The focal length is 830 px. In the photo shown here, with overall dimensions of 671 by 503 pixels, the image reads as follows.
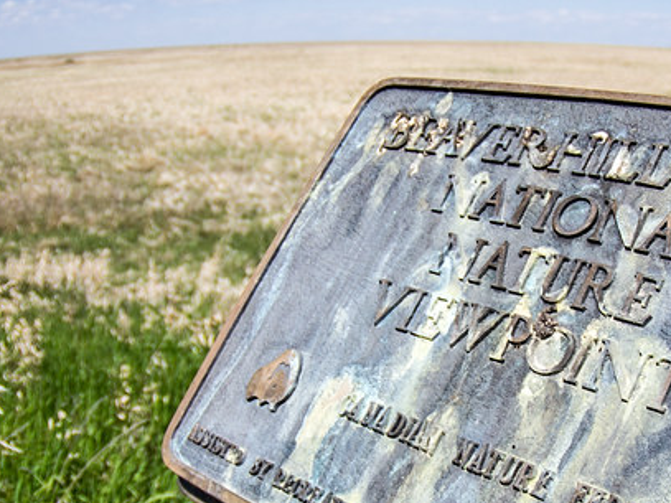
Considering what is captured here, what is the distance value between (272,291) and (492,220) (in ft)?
1.93

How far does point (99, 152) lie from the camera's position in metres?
15.0

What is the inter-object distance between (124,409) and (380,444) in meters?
2.32

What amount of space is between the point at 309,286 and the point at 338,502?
585mm

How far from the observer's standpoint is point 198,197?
11137 mm

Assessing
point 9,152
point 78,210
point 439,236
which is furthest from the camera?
point 9,152

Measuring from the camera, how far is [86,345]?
15.1ft

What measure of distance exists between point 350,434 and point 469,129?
84 centimetres

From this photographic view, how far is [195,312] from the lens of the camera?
534 centimetres

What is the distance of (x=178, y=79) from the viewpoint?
3685 cm

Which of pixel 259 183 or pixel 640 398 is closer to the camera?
pixel 640 398

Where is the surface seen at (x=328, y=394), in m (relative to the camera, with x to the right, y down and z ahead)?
(-0.01, 0.32, 1.79)

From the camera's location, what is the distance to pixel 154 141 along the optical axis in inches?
659

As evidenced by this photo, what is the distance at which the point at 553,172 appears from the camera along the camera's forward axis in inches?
73.3

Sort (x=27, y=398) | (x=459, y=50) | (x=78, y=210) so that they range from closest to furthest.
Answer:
(x=27, y=398) < (x=78, y=210) < (x=459, y=50)

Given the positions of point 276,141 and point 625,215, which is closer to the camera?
point 625,215

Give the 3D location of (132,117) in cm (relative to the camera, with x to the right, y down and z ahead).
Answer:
(-479, -313, 2086)

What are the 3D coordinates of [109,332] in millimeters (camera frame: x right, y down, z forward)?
(-1305, 488, 4962)

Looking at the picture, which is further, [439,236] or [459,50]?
[459,50]

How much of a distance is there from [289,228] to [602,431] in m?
1.05

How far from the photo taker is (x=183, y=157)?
14.8 metres

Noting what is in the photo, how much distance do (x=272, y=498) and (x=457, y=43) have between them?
82.0 metres

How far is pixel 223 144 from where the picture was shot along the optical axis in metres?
16.3
